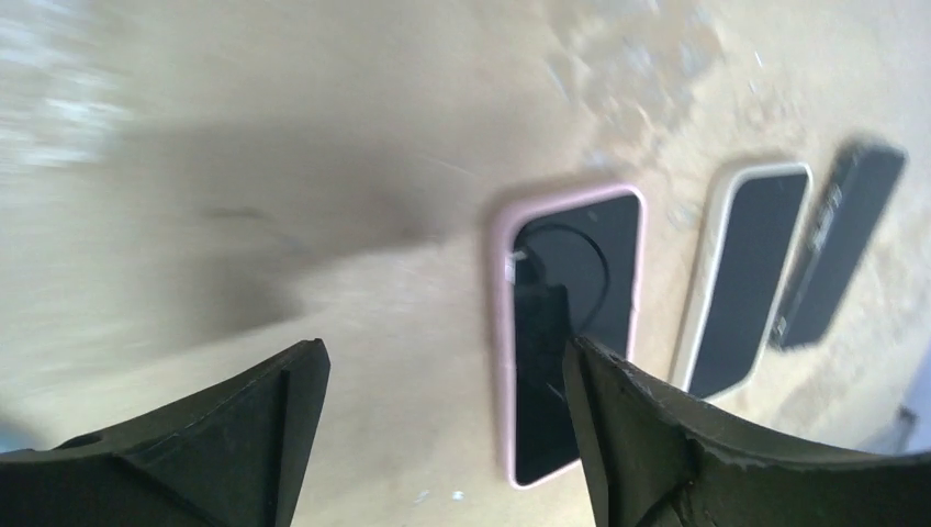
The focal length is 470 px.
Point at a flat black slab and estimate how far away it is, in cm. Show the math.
Pixel: (840, 242)
Edges: (786, 348), (878, 144)
Apparent size = sqrt((878 - 786)^2 + (348 - 144)^2) = 224 px
Physical size ≈ 14.5 cm
Distance from the camera = focal length * physical size / apparent size = 470 * 14.5 / 224 = 30.4 cm
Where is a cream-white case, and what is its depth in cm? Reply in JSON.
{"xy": [747, 275], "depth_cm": 26.8}
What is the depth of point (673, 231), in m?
0.240
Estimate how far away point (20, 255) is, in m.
0.117
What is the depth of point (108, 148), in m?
0.117
